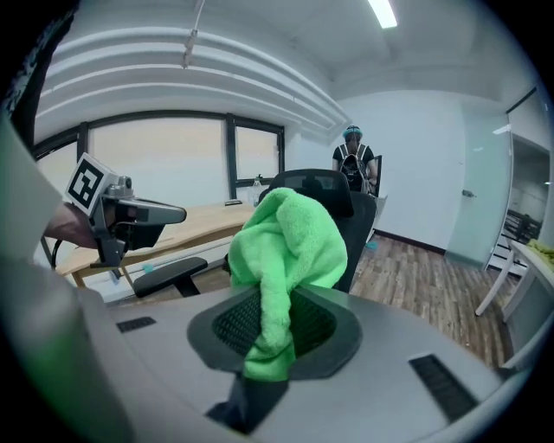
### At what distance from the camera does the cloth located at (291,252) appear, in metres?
Around 0.101 m.

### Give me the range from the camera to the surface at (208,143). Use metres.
1.200 m.

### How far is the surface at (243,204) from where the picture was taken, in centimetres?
108.8 cm, roughly.

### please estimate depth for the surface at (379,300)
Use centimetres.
Estimated at 85.1 cm.

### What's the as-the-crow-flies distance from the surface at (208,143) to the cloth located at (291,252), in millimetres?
It's about 1573 mm.

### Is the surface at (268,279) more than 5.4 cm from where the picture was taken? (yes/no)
yes

